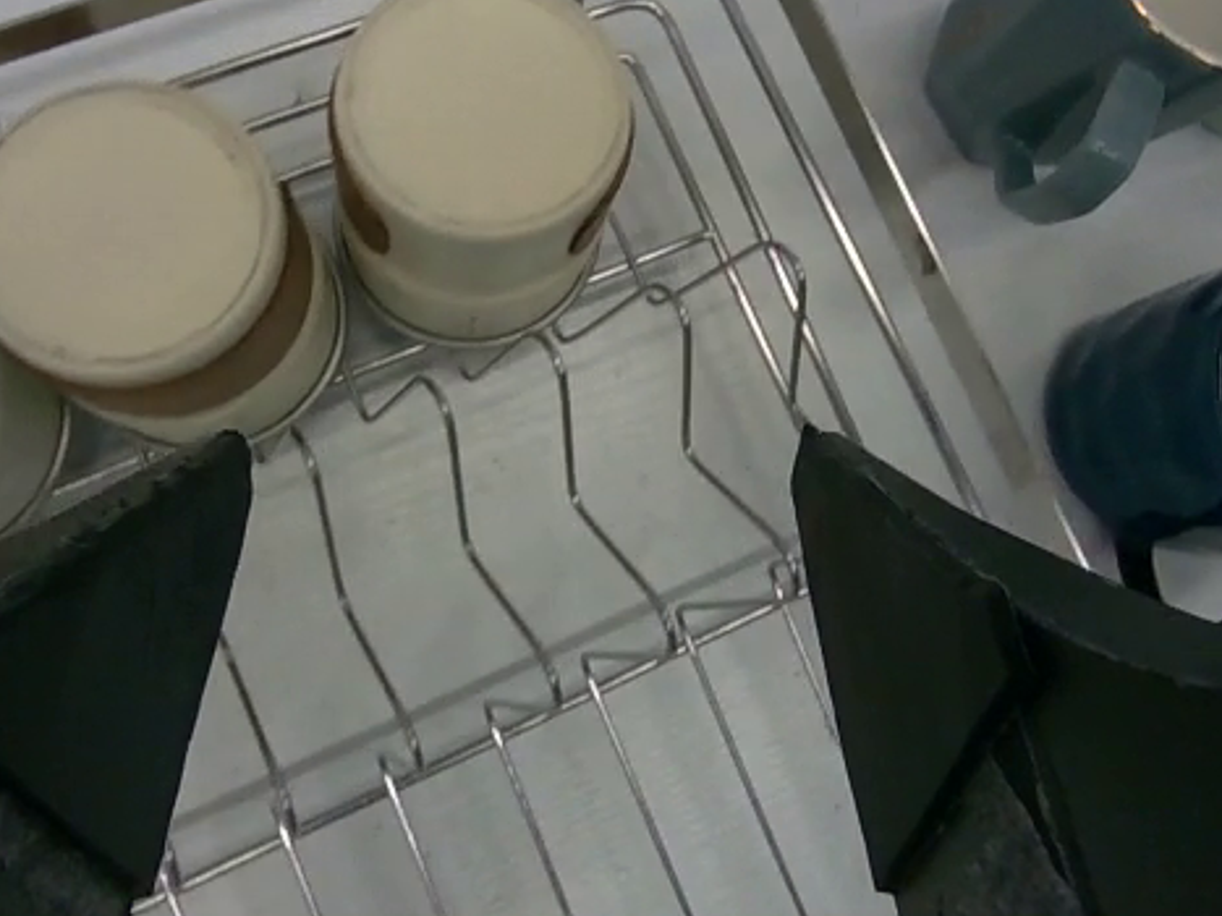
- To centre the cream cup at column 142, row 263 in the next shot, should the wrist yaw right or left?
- left
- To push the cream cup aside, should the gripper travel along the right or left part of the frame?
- left
